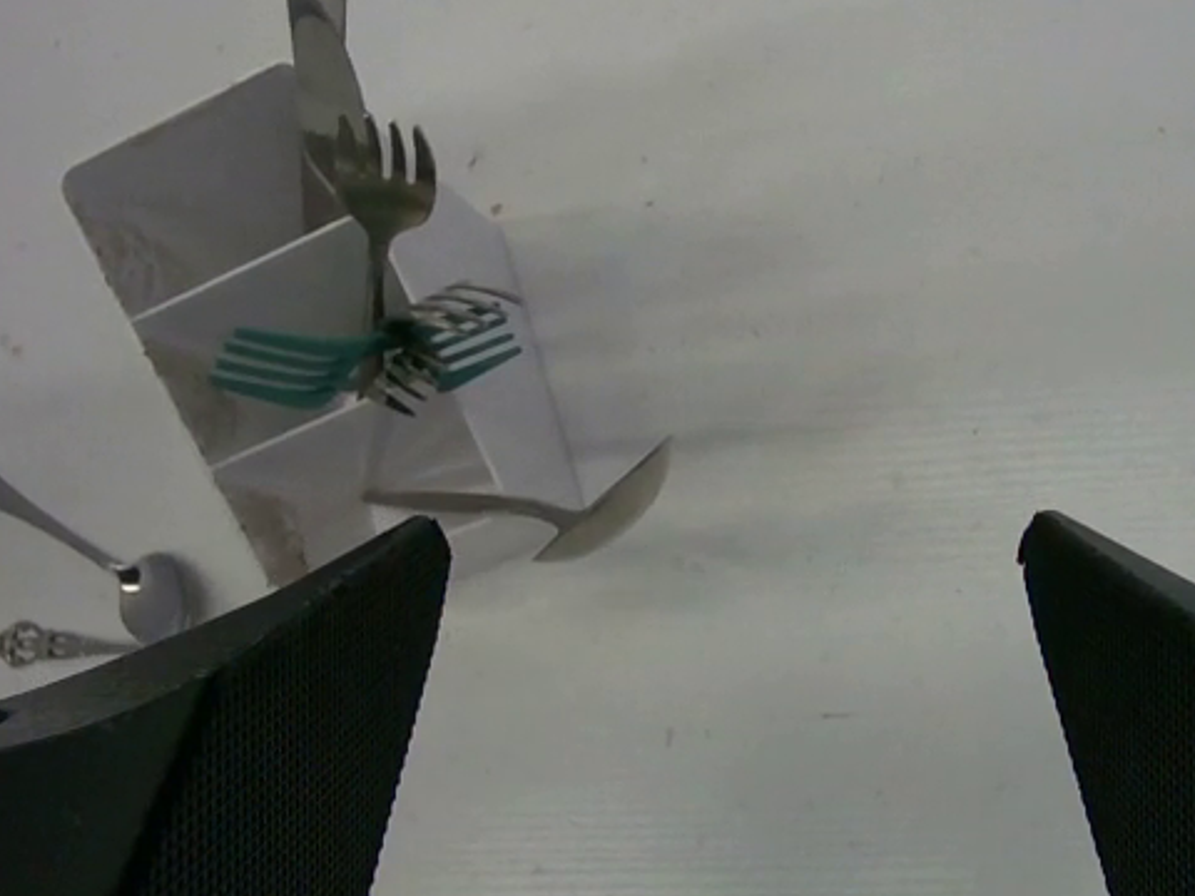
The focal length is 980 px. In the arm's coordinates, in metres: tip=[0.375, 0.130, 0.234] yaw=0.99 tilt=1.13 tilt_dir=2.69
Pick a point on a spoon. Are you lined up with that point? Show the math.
Spoon: pixel (153, 586)
Going straight down, the gripper lands at: (898, 587)
Gap right in the picture ≈ -0.318 m
Gap up in the picture ≈ 0.001 m
Picture right, in the arm's axes = (cos(yaw), sin(yaw)) = (cos(0.99), sin(0.99)) = (0.549, 0.836)
Picture up, in the arm's axes = (-sin(yaw), cos(yaw)) = (-0.836, 0.549)
Move = gap right × picture right + gap up × picture up = -0.318 × (0.549, 0.836) + 0.001 × (-0.836, 0.549) = (-0.175, -0.265) m
New position = tip + move = (0.375, 0.130) + (-0.175, -0.265) = (0.200, -0.135) m
Length of the move = √((-0.175)² + (-0.265)²) = 0.318 m
Lined up (within 0.02 m)? 0.318 ≥ 0.02, so no
